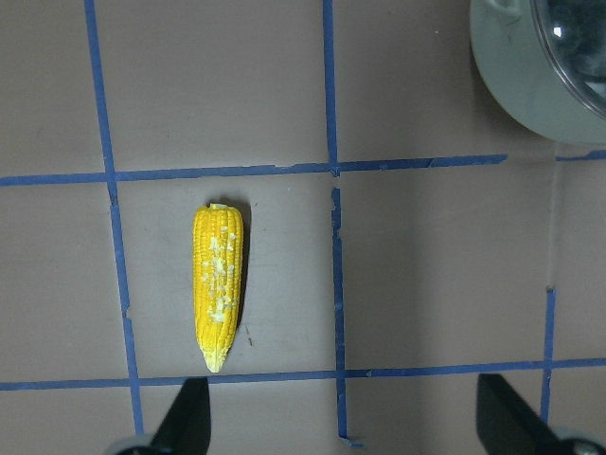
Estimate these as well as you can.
In this image, is pixel (x=134, y=252) over 25 centimetres away from the camera? Answer yes or no. Answer: Yes.
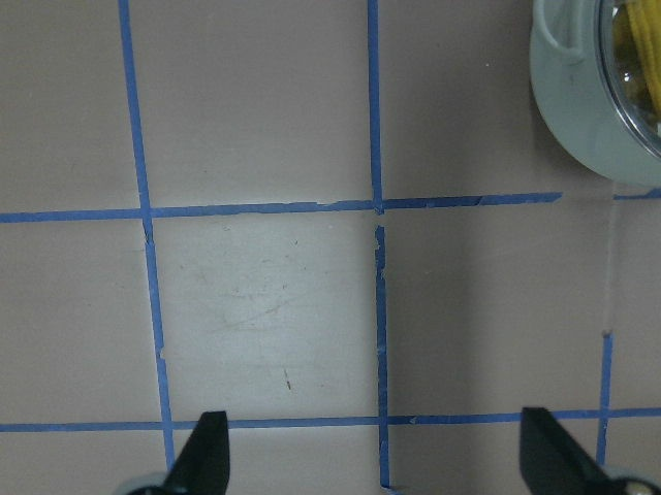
In this image, is pixel (x=321, y=404) over 30 centimetres away from the camera? Answer yes or no. Answer: Yes.
